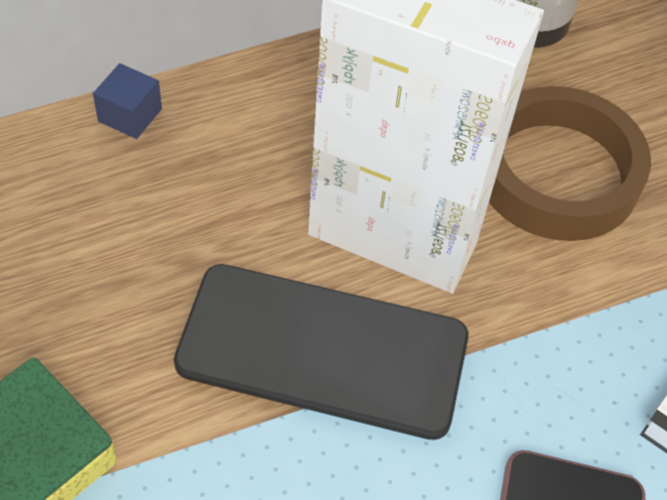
Prompt: Quick one: depth of the block seen at column 127, row 100? Answer in a sentence.
Response: The block seen at column 127, row 100 lies at roughly 25.1 inches from the camera.

Prompt: How far away from the viewer does the box seen at column 414, row 126 sit? Answer in a sentence.
Response: The box seen at column 414, row 126 is at a depth of 20.2 inches.

Prompt: Find the distance between the block seen at column 127, row 100 and the box seen at column 414, row 126. Answer in a sentence.
Response: The segment joining the block seen at column 127, row 100 and the box seen at column 414, row 126 has a length of 8.0 inches.

Prompt: So how far away from us is the phone seen at column 324, row 350 in this picture? Answer in a sentence.
Response: The distance from the camera to the phone seen at column 324, row 350 is 22.5 inches.

Prompt: How far is it from the phone seen at column 324, row 350 over to pixel column 598, row 429? Answer in a sentence.
Response: The phone seen at column 324, row 350 and pixel column 598, row 429 are 5.7 inches apart.

